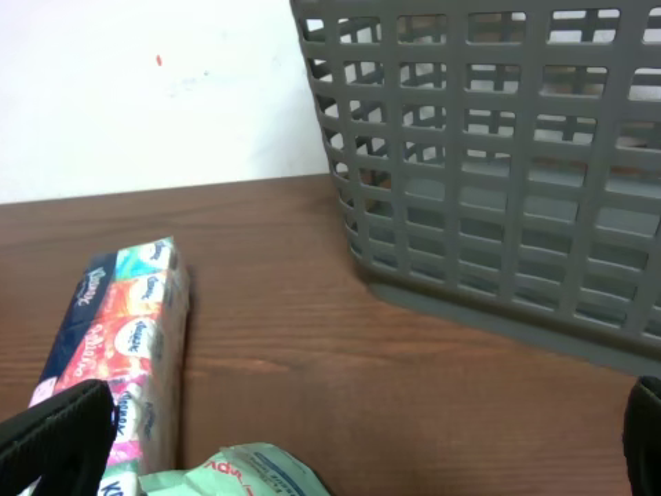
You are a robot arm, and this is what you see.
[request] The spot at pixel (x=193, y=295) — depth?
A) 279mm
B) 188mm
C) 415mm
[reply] C
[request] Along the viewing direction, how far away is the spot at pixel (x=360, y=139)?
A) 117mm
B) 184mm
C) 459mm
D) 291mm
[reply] D
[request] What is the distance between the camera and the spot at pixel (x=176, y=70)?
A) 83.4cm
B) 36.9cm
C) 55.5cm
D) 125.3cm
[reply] C
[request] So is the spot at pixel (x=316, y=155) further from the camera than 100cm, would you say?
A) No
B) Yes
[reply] A
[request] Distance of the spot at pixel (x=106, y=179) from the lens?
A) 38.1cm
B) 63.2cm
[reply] B
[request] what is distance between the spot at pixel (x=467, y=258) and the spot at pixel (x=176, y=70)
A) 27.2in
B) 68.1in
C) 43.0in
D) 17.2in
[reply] D
